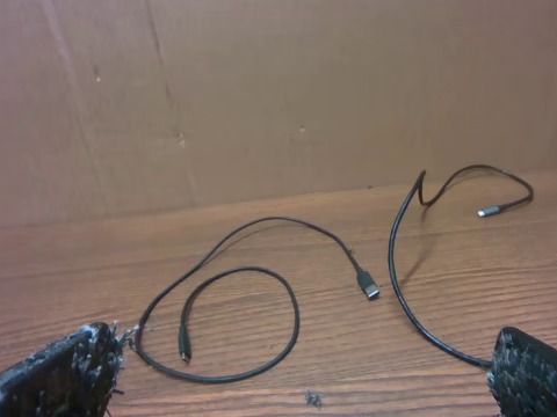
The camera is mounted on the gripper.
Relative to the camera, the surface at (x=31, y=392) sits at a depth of 3 inches.
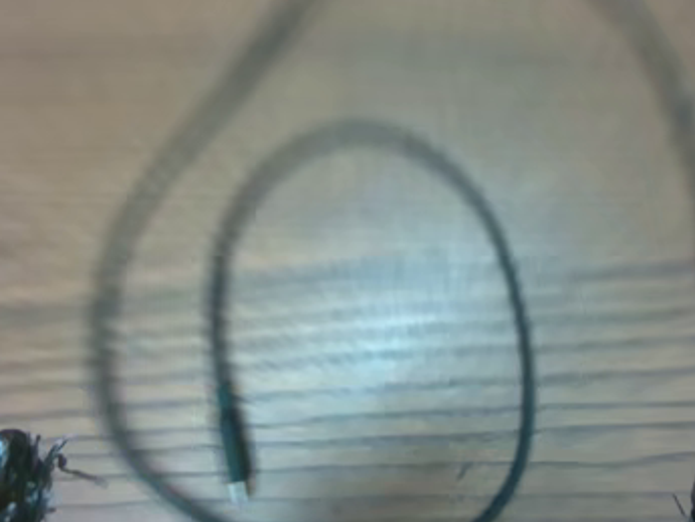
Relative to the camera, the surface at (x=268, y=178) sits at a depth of 10 inches.
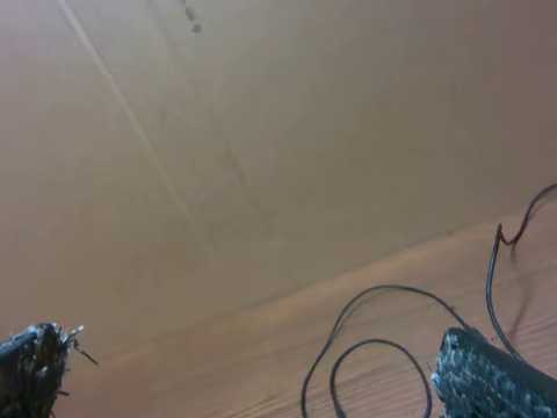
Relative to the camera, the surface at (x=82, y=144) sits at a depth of 28 inches.
